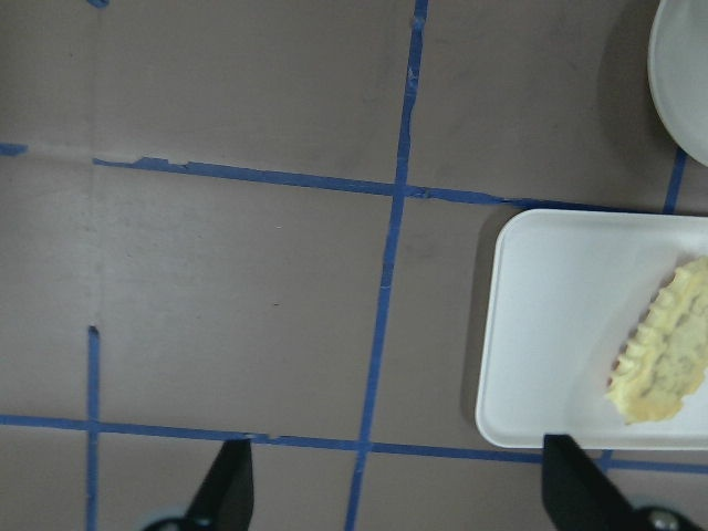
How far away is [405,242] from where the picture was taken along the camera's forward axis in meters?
0.440

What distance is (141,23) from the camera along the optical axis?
0.392 meters

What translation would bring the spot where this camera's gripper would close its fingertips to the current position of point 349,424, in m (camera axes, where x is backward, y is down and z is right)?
(-0.315, 0.090, -0.022)

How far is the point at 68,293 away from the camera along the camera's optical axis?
0.434 metres

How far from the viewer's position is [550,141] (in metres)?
0.428

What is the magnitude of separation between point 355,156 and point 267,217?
0.090 metres

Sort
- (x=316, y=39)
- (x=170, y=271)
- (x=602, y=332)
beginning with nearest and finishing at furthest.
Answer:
(x=316, y=39) < (x=170, y=271) < (x=602, y=332)

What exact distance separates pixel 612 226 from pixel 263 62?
1.062 ft

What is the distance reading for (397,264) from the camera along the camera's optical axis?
17.48 inches

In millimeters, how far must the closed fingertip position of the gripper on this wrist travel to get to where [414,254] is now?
293

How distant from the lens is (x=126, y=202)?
0.420m

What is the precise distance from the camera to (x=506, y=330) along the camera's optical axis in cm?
46.0

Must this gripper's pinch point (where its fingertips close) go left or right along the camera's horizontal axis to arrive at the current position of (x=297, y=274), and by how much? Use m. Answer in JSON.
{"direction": "left", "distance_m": 0.066}

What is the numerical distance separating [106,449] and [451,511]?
1.091 feet

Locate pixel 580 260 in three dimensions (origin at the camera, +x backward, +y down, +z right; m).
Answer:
(-0.450, -0.001, 0.193)

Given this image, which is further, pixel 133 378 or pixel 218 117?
pixel 133 378

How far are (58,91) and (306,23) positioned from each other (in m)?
0.202

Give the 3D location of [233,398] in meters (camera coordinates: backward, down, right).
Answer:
(-0.463, 0.124, -0.115)

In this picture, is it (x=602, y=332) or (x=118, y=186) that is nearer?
(x=118, y=186)

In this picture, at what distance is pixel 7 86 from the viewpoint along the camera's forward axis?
39.6cm

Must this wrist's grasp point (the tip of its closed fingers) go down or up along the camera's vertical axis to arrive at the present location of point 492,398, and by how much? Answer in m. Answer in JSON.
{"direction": "down", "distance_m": 0.067}

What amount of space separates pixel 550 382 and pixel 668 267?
14.8 cm

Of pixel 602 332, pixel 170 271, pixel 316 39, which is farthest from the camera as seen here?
pixel 602 332

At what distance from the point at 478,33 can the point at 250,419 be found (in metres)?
0.385

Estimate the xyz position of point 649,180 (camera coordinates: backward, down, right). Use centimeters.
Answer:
(-44.0, -7.0, 24.9)

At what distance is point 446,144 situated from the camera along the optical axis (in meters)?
0.424

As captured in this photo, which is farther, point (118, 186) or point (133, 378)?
point (133, 378)
